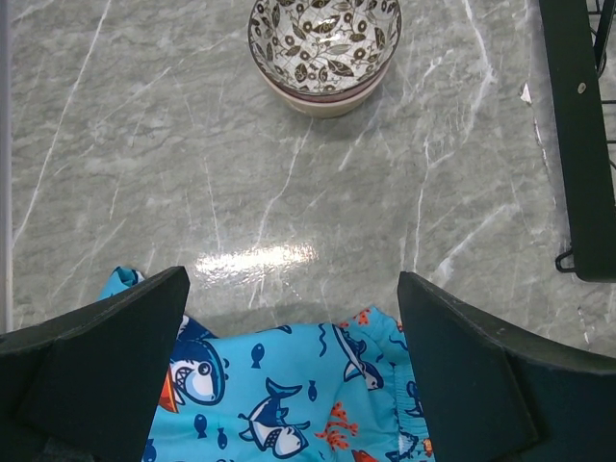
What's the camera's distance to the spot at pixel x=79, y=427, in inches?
About 3.2 in from the camera.
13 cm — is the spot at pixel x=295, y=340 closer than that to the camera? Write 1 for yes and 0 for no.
0
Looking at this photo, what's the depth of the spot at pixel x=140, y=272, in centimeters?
Depth: 33.8 cm.
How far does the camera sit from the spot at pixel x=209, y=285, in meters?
Roughly 0.337 m.
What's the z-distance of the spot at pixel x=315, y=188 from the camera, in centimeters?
Around 34.9 cm.
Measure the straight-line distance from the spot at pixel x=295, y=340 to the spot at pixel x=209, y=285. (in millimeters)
About 103 mm.
